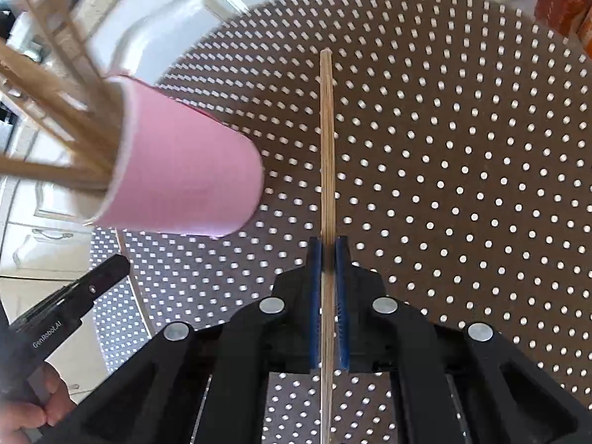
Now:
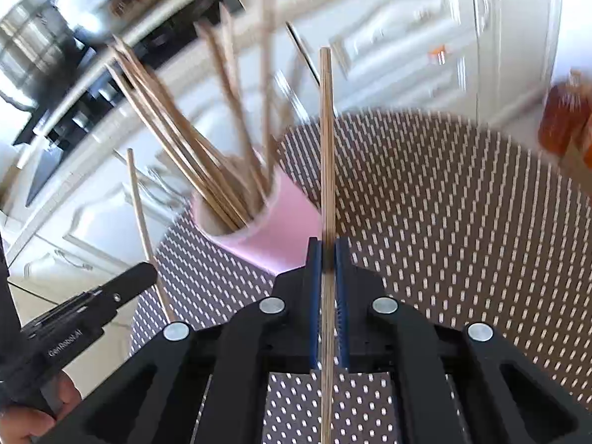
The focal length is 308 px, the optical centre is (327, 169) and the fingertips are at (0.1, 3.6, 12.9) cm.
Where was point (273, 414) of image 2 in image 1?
[271, 408]
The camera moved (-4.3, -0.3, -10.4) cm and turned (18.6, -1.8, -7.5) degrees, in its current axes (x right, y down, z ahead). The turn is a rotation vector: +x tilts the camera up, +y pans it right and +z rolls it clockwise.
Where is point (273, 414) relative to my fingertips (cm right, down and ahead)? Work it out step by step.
Same point in image 1: (271, 408)
Lens distortion: large, but it mostly cancels out here
Without the rotation = (271, 408) rotated by (-18.6, 1.8, 7.5) degrees = (208, 613)
Shift in y = 613 − 414 = 199 px
Pixels from centre = 613 − 169 = 444 px
Depth = (focal length × move down − pixels from centre × move ahead) / shift = (308 × (-0.3) − 444 × (-10.4)) / 199 = (-92.4 − (-4617.6)) / 199 = 4525.2 / 199 = 22.7 cm
Right of the camera ≈ -5.4 cm
Down from the camera ≈ 24.2 cm
Offset = (right, down, depth) − fingertips = (-5.4, 24.2, 22.7) − (0.1, 3.6, 12.9) = (-5.5, 20.6, 9.8) cm
Between the fingers? no
